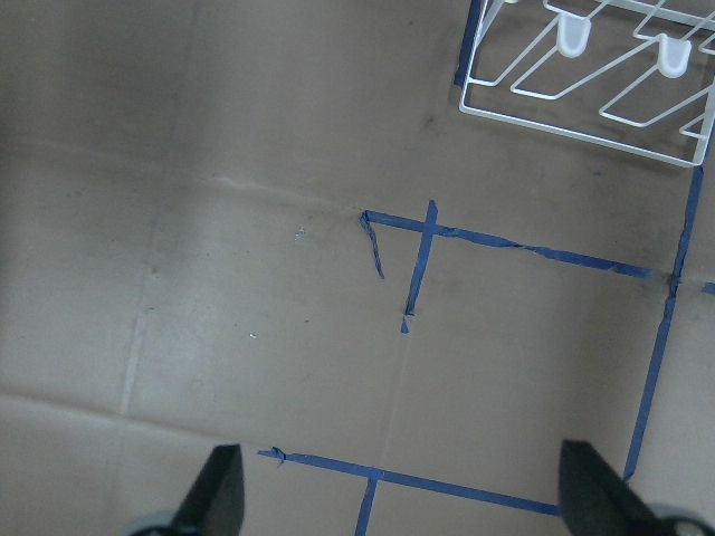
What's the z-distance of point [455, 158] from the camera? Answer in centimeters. 48.5 centimeters
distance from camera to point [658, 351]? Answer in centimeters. 49.2 centimeters
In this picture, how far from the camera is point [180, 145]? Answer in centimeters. 48.4 centimeters
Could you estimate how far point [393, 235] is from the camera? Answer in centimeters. 48.8 centimeters
